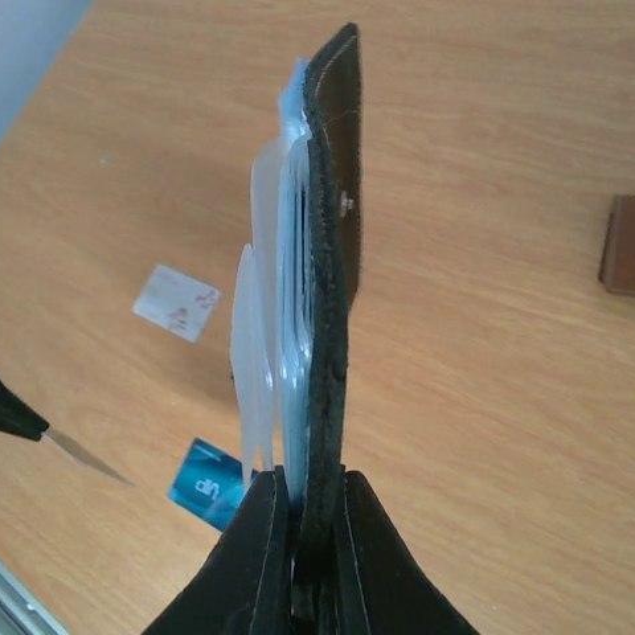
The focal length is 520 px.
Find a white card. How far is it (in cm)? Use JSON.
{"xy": [175, 300], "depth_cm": 49.5}
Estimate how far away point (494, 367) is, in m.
0.372
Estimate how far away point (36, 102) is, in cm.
69.3
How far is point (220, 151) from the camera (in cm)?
54.0
